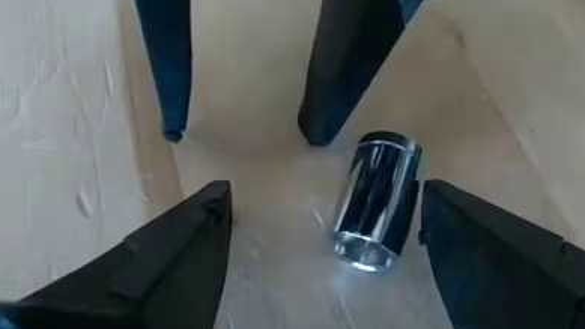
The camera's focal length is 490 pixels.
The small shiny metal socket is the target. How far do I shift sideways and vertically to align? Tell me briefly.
That's 0.9 cm right and 0.3 cm up.
